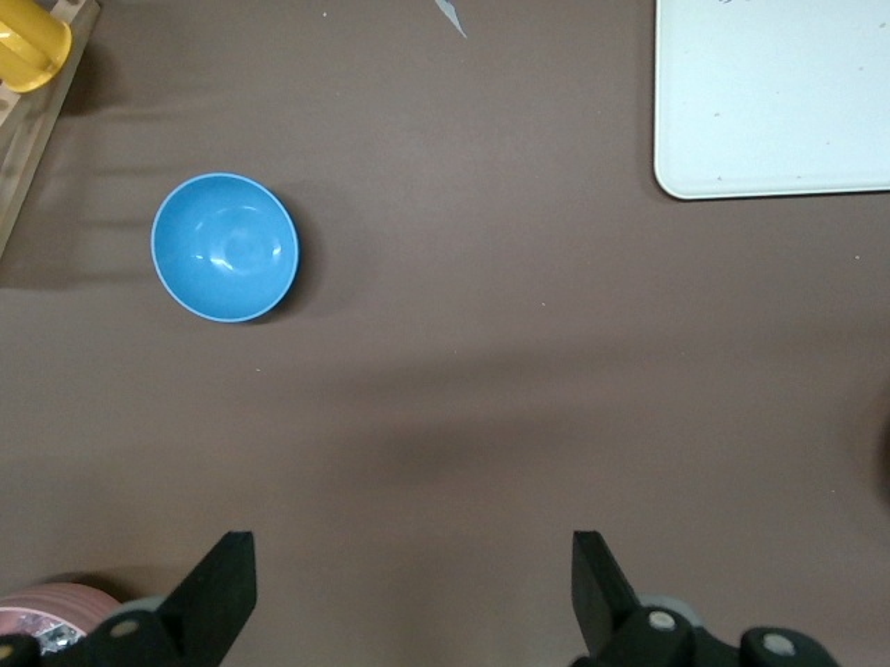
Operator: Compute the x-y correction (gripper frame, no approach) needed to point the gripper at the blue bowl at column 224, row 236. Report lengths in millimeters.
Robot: left 210, up 130
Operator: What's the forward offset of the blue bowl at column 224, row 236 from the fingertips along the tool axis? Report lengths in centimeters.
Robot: 37.2
